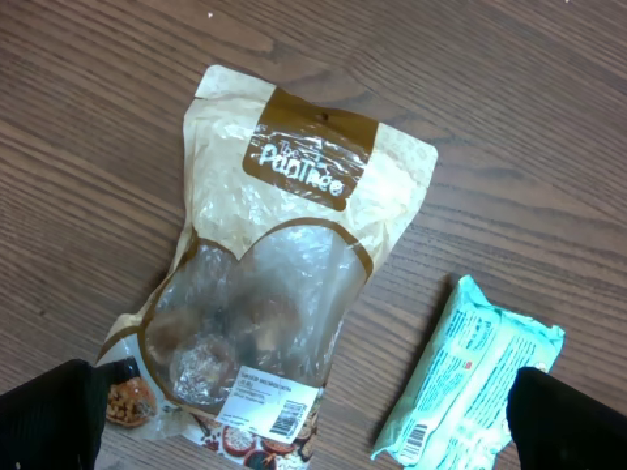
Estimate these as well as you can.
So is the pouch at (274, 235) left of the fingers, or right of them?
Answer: left
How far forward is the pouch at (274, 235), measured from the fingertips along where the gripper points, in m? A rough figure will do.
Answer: 0.15
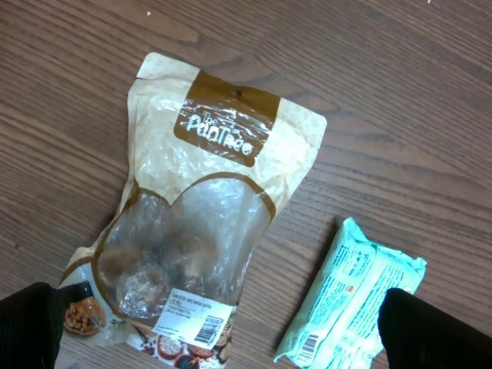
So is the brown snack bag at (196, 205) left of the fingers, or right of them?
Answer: left
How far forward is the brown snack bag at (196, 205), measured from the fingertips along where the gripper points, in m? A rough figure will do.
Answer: 0.14
